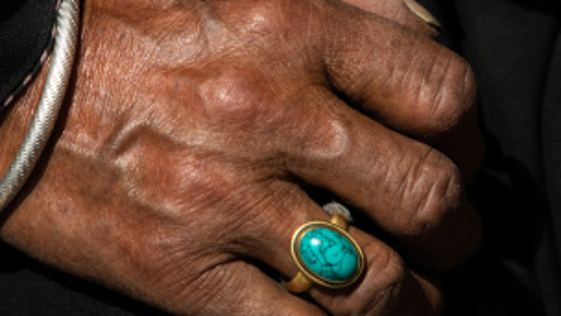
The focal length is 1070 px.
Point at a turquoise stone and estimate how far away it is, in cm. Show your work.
Location: (329, 254)
Opposite edges: (301, 235), (355, 274)
Size in the image = √((355 − 301)² + (274 − 235)²) = 67 px
Physical size ≈ 1.7 cm
Depth = focal length × physical size ÷ size in the image = 1070 × 1.7 ÷ 67 = 27.1 cm
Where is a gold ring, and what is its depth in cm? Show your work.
Location: (325, 255)
Opposite edges: (286, 289), (349, 235)
Size in the image = √((349 − 286)² + (289 − 235)²) = 83 px
Physical size ≈ 2.1 cm
Depth = focal length × physical size ÷ size in the image = 1070 × 2.1 ÷ 83 = 27.1 cm
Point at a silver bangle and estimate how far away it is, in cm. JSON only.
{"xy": [39, 119], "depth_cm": 28.2}
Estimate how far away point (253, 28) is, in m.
0.287
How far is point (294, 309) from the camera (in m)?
0.286
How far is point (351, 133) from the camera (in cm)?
28.4
